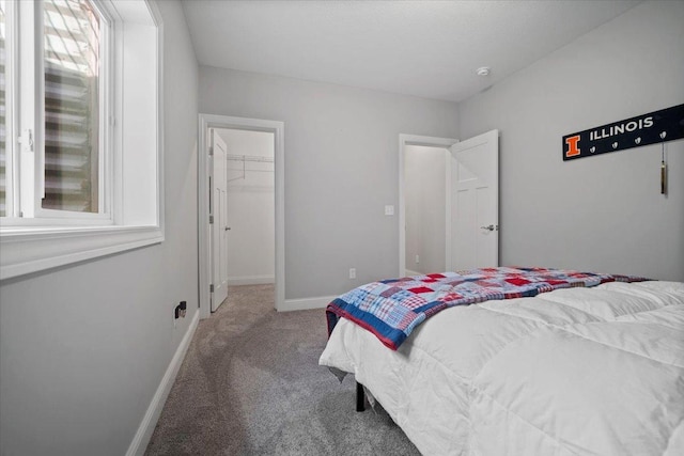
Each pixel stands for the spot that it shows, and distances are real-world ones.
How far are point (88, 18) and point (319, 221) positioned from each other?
7.65 ft

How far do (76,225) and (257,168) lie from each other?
12.5 feet

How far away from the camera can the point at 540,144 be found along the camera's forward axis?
9.55 ft

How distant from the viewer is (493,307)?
1057mm

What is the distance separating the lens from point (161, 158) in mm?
1552

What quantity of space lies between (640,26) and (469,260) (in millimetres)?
2358

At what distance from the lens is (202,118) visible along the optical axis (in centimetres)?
293

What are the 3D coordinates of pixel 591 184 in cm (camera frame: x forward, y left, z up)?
(252, -203, 36)

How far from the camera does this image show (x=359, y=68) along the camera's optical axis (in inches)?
121

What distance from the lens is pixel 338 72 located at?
10.3 ft

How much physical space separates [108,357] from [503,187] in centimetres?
349

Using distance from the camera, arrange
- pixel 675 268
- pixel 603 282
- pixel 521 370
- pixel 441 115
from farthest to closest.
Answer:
pixel 441 115, pixel 675 268, pixel 603 282, pixel 521 370

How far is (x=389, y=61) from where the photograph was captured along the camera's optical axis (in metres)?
2.95

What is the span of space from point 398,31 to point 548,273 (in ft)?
6.93

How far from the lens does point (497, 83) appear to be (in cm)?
335

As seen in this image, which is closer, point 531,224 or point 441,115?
point 531,224

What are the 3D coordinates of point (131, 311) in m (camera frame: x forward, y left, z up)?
(1.15, 0.78, -0.31)

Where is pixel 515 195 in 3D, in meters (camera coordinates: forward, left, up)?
(3.17, -1.78, 0.33)

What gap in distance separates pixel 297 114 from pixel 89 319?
2.82 m

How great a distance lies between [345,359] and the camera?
144 cm

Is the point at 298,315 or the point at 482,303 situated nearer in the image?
the point at 482,303

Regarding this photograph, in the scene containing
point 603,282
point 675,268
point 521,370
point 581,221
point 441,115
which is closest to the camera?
point 521,370

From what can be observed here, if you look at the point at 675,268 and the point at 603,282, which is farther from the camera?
the point at 675,268
